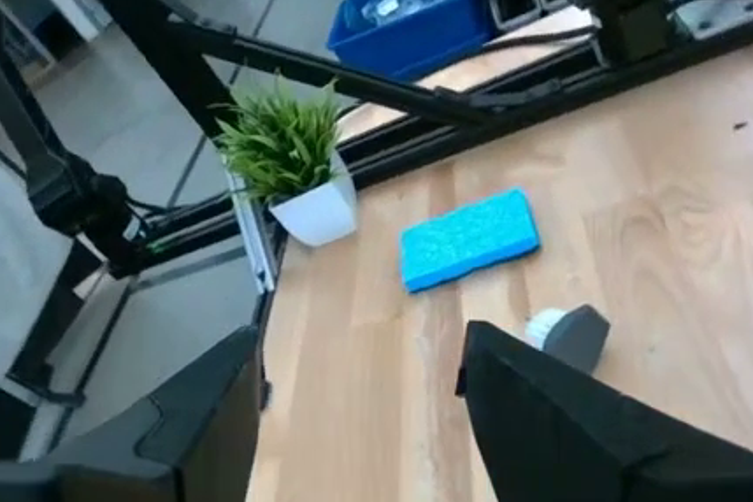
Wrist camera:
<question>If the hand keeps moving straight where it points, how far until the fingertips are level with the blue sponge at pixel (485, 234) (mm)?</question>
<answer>about 311 mm</answer>
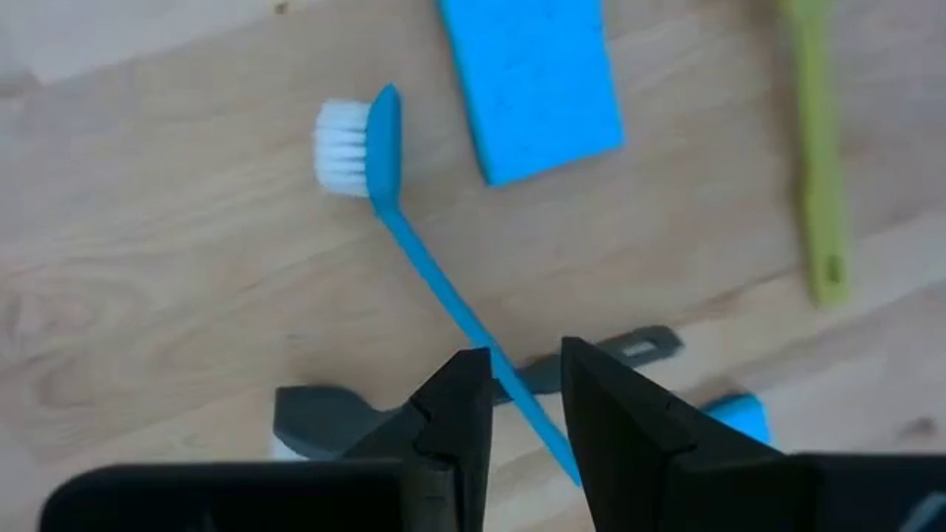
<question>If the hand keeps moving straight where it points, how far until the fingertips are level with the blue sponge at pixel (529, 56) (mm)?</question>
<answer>about 110 mm</answer>
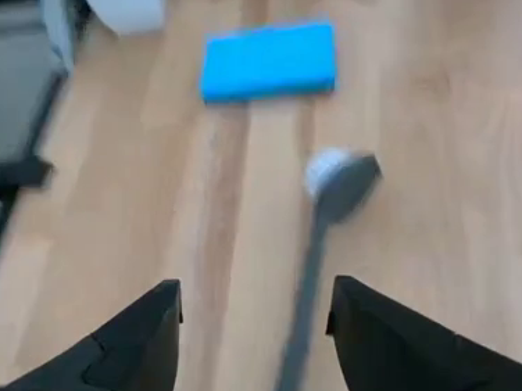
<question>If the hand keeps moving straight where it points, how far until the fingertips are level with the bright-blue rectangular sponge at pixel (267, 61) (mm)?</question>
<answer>about 274 mm</answer>
